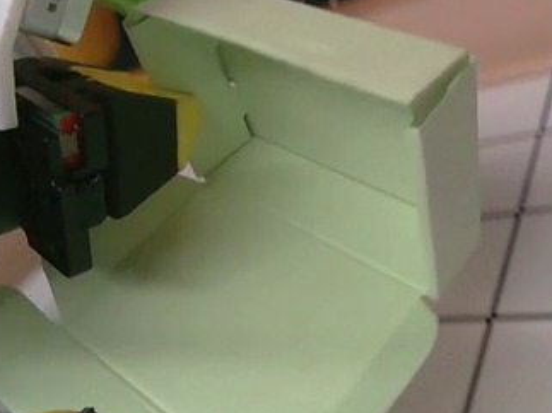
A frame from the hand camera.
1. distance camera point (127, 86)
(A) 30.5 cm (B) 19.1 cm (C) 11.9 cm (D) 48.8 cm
(A) 30.5 cm
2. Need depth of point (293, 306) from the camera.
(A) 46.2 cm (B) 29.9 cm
(B) 29.9 cm
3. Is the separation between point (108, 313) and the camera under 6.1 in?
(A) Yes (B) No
(B) No
